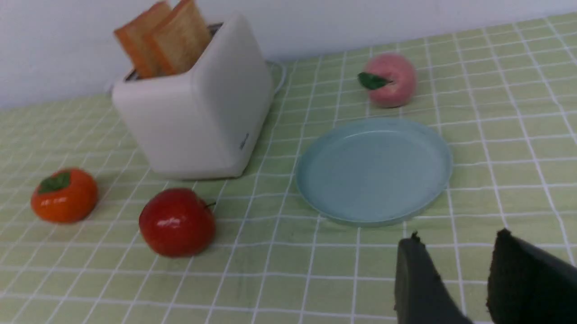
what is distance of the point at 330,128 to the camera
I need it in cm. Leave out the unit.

60.7

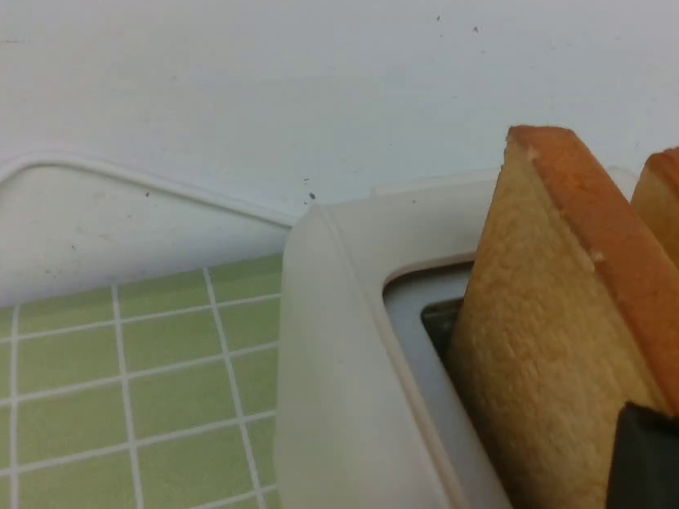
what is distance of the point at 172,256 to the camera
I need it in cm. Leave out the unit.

45.1

